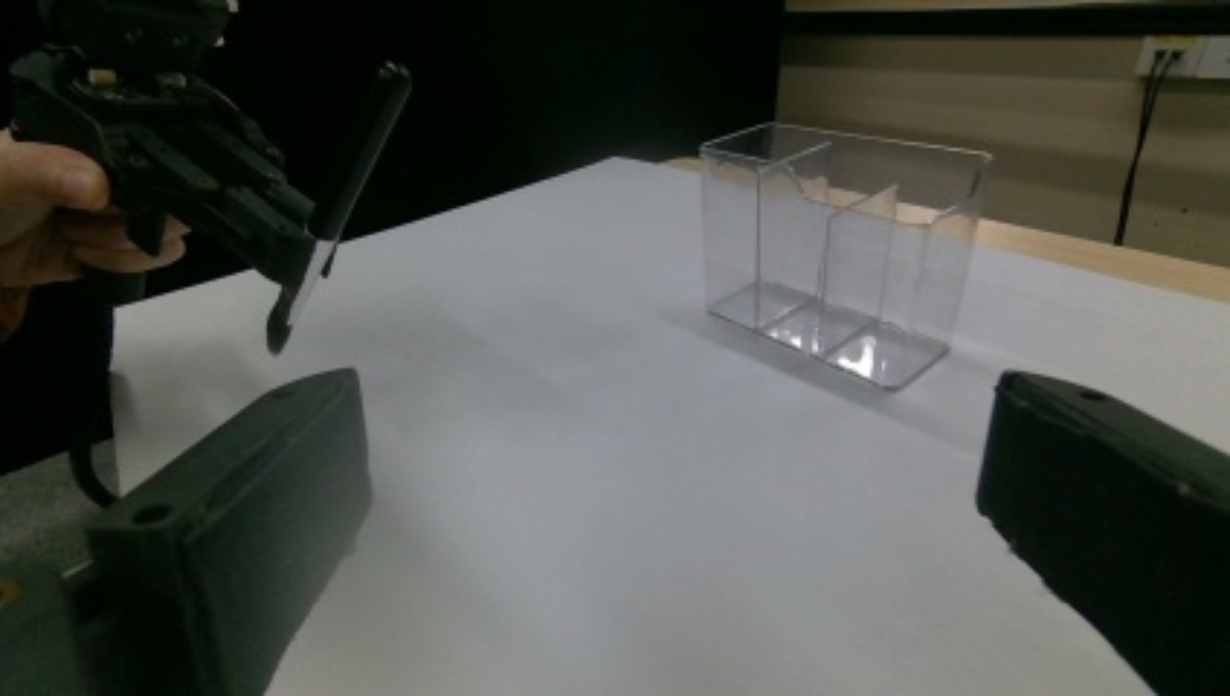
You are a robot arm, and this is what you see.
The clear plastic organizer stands 3.8 inches high.
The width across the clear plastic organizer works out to 5.3 inches.
